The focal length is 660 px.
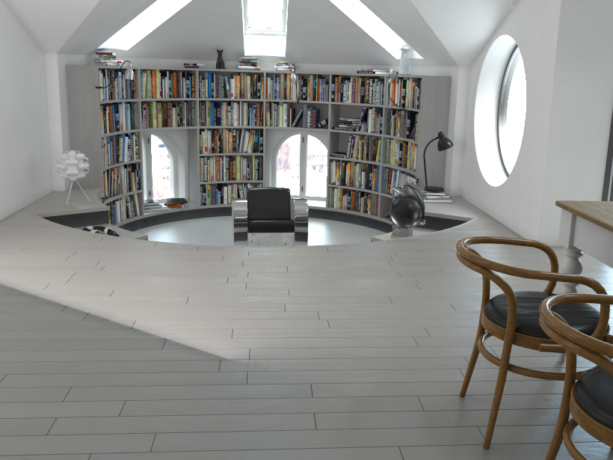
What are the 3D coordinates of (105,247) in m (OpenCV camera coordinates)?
(-1.54, 0.14, 5.15)

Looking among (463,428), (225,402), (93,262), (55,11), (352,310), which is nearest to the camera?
(463,428)

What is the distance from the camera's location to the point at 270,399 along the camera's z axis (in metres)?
2.84

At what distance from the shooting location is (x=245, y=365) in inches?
125

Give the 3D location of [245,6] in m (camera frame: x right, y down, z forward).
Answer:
(-0.80, -2.95, 8.72)

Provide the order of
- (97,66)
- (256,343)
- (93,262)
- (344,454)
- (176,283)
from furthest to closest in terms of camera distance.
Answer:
(97,66) → (93,262) → (176,283) → (256,343) → (344,454)

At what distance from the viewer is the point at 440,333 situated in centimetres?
359

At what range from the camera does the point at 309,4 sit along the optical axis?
8138 mm

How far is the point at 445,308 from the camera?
13.0 ft

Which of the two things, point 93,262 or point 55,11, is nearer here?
point 93,262

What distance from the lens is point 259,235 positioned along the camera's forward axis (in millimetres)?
7297

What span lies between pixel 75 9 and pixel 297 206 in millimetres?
2939

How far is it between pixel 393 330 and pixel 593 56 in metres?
3.03

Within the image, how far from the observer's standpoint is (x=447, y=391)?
2.94 m

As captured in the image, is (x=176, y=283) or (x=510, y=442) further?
(x=176, y=283)

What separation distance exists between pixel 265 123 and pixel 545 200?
16.0ft

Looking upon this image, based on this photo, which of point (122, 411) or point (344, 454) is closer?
point (344, 454)

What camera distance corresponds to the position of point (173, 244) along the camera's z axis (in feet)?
17.3

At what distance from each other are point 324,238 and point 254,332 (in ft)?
16.1

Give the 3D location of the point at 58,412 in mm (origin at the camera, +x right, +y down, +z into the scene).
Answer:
(-995, 733, 2716)

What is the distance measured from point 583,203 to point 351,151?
240 inches

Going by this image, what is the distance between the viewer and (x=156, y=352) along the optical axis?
3292 millimetres

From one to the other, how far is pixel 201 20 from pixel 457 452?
7105 millimetres
